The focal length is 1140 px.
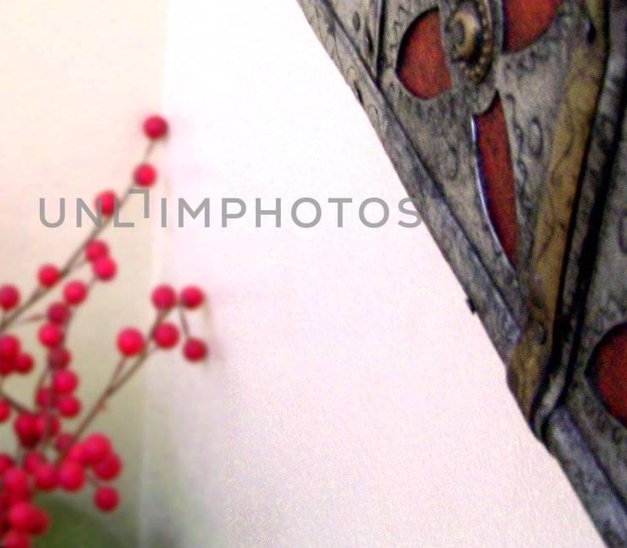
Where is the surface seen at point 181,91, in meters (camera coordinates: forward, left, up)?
(0.86, 0.10, 0.14)

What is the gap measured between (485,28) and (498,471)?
0.25 metres

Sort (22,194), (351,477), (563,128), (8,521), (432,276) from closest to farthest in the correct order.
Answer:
1. (563,128)
2. (432,276)
3. (351,477)
4. (8,521)
5. (22,194)

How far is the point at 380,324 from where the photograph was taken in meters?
0.56

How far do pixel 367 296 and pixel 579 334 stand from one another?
0.33 meters

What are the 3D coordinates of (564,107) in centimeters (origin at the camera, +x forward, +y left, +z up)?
(24, -5, 3)

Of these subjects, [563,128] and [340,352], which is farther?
[340,352]

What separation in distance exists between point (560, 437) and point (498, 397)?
0.67 ft

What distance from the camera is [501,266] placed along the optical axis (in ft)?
0.91

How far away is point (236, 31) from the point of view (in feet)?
2.38

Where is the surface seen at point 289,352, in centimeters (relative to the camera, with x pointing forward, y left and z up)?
(68, 1, -5)

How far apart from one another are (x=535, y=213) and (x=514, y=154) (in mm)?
17

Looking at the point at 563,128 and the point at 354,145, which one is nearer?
the point at 563,128

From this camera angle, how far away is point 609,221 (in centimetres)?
23

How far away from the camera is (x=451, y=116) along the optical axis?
29 cm

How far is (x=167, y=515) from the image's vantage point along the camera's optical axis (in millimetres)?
966

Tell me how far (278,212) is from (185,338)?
22 cm

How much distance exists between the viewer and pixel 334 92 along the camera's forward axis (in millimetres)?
574

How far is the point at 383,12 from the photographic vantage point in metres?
0.33

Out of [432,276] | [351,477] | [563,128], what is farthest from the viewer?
[351,477]

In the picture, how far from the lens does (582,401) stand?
25 cm

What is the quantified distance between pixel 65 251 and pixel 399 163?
0.65 metres

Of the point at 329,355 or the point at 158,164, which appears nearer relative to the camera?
the point at 329,355
